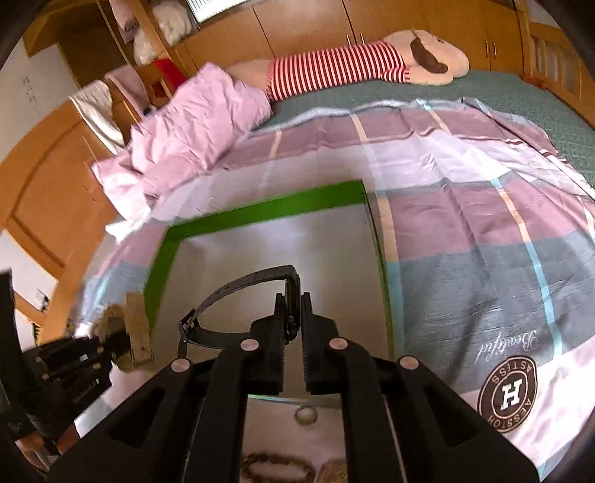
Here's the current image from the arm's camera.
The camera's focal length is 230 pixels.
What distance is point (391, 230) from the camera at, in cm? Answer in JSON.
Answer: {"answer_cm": 26.5}
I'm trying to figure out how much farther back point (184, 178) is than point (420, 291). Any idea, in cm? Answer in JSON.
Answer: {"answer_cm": 31.0}
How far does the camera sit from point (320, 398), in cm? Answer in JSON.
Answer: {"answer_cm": 17.9}
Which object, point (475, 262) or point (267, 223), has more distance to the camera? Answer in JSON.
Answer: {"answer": "point (267, 223)"}
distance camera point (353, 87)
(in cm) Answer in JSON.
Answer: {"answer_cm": 65.9}
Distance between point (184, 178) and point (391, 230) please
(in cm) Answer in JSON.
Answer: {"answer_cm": 49.5}
